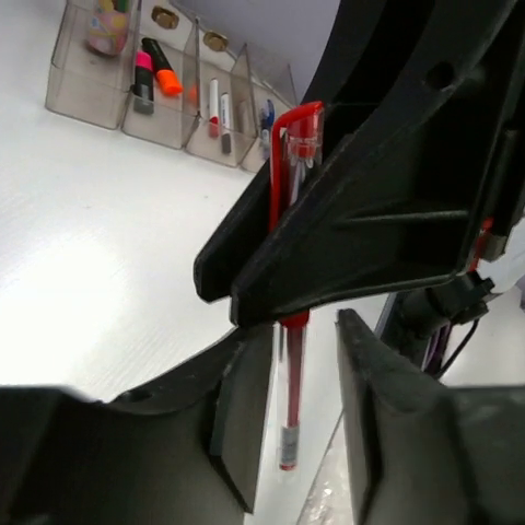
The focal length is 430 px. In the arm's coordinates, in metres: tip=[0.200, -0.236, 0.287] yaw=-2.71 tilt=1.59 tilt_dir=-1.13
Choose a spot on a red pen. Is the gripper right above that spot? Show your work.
Red pen: pixel (296, 155)
Where the gripper would land: (303, 315)
Error right in the image ≈ -0.030 m
Error up in the image ≈ 0.008 m
Image right, in the arm's axes = (cos(yaw), sin(yaw)) = (cos(-2.71), sin(-2.71)) = (-0.908, -0.418)
Image up, in the arm's axes = (-sin(yaw), cos(yaw)) = (0.418, -0.908)
Move = error right × image right + error up × image up = -0.030 × (-0.908, -0.418) + 0.008 × (0.418, -0.908) = (0.031, 0.005) m
New position = tip + move = (0.200, -0.236) + (0.031, 0.005) = (0.231, -0.231) m
Distance to move = √(0.031² + 0.005²) = 0.031 m
Lined up (within 0.02 m)? 0.031 ≥ 0.02, so no
